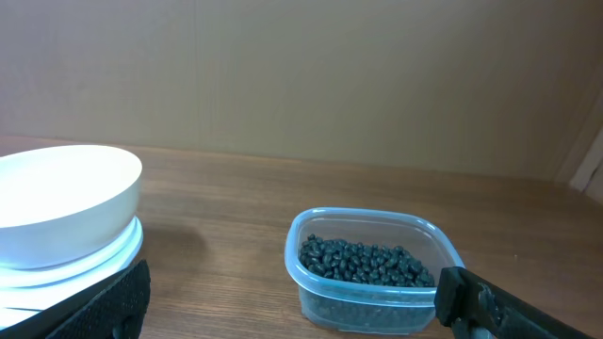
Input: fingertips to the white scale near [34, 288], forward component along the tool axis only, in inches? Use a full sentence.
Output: The remaining forward travel before the fingers are even with the white scale near [34, 288] is 5in.
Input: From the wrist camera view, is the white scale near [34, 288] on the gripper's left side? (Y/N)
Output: Y.
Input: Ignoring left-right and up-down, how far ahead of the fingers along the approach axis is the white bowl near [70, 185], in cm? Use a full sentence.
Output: The approach depth from the fingertips to the white bowl near [70, 185] is about 25cm.
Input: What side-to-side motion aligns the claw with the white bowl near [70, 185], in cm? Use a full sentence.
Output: Lining my fingers up with the white bowl near [70, 185] takes a sideways move of 28cm left.
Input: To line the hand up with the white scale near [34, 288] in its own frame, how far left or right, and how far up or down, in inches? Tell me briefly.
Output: Shift 9in left and 6in down.
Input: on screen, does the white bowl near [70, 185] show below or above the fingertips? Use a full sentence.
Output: The white bowl near [70, 185] appears above the fingertips in the picture.
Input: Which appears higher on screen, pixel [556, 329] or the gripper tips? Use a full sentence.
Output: In the 2D image, the gripper tips appear higher than pixel [556, 329].
